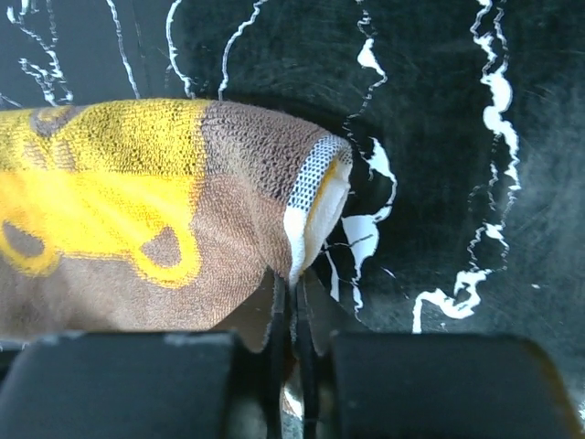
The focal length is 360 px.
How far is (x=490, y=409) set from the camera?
3.0 cm

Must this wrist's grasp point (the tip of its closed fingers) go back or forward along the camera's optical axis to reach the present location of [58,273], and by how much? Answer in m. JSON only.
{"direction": "forward", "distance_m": 0.038}

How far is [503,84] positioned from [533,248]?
5.4 centimetres

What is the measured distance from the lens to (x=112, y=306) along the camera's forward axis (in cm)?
18.1

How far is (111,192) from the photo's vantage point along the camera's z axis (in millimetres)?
146

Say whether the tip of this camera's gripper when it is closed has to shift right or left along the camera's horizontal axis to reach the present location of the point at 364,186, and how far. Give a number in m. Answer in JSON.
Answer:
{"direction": "right", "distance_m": 0.027}

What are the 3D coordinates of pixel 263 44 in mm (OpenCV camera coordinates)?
(-12, -64, 127)

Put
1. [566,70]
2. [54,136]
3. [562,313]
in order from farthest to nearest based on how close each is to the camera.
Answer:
1. [54,136]
2. [562,313]
3. [566,70]

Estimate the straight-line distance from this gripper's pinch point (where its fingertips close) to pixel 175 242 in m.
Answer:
0.050

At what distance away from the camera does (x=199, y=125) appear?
12.4 centimetres

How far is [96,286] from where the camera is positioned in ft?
0.594

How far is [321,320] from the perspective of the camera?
0.285ft

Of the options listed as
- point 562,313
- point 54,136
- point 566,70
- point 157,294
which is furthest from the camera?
point 157,294

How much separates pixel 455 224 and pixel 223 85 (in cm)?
10.0

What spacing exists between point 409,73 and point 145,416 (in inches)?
4.58

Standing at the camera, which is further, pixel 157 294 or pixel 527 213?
pixel 157 294

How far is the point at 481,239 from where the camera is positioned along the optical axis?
123 millimetres

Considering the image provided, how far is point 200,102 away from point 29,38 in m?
0.104

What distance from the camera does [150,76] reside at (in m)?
0.148

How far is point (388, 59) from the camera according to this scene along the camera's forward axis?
114 mm

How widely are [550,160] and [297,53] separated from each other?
0.289 feet

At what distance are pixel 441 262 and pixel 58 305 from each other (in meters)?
0.198

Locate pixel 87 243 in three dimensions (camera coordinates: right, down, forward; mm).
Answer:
(-101, 10, 171)

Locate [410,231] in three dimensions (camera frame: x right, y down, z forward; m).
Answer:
(0.042, 0.003, 0.131)

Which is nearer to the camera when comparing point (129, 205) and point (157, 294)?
point (129, 205)

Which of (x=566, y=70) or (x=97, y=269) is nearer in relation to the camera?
(x=566, y=70)

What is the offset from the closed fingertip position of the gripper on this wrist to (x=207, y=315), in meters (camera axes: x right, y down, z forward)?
(-0.038, 0.022, 0.010)
